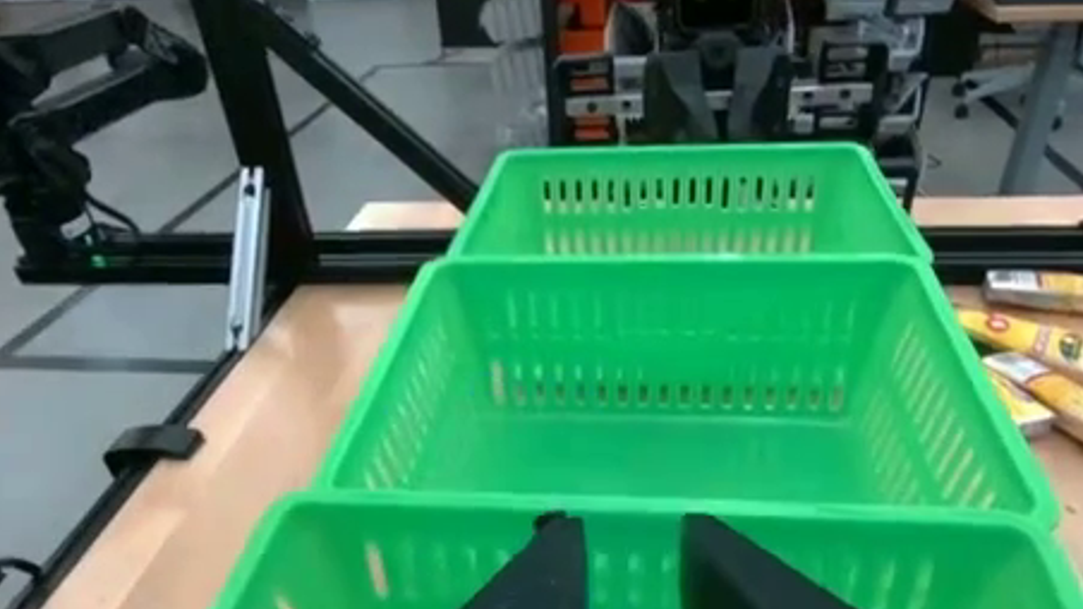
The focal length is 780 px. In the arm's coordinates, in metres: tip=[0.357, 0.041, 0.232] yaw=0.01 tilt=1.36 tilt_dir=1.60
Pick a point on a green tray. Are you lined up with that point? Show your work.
Green tray: at (751, 197)
Where the gripper would land if it went straight down: below the image
Gap right in the image ≈ 0.068 m
Gap up in the image ≈ 0.243 m
Image right, in the arm's axes = (cos(yaw), sin(yaw)) = (cos(0.01), sin(0.01)) = (1.000, 0.010)
Image up, in the arm's axes = (-sin(yaw), cos(yaw)) = (-0.010, 1.000)
Move = gap right × image right + gap up × image up = 0.068 × (1.000, 0.010) + 0.243 × (-0.010, 1.000) = (0.066, 0.244) m
Target = tip + move = (0.357, 0.041) + (0.066, 0.244) = (0.423, 0.285) m
Distance to move = √(0.066² + 0.244²) = 0.253 m
Lined up (within 0.02 m)? 0.253 ≥ 0.02, so no
